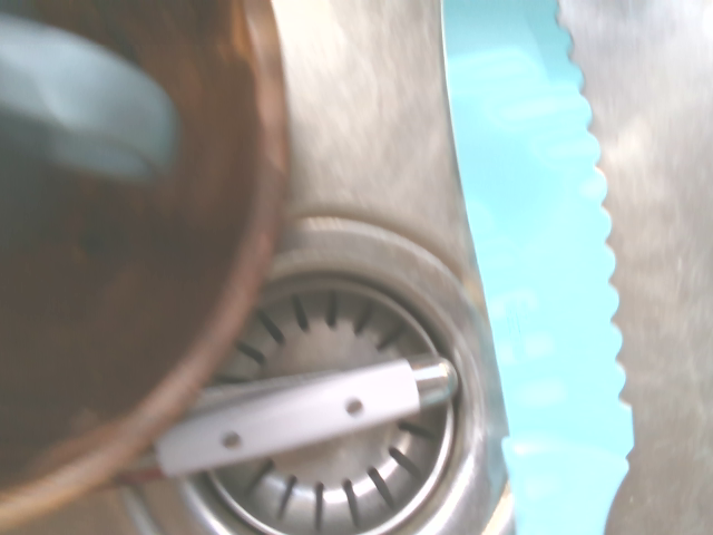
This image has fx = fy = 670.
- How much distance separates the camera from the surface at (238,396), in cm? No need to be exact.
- About 19 cm.
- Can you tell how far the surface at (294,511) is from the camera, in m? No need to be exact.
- About 0.21 m.
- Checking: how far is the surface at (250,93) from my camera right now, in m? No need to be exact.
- About 0.15 m.
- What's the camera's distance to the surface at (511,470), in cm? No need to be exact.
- About 21 cm.
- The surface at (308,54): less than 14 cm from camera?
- No.
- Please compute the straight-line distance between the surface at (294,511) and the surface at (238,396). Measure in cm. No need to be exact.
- About 4 cm.
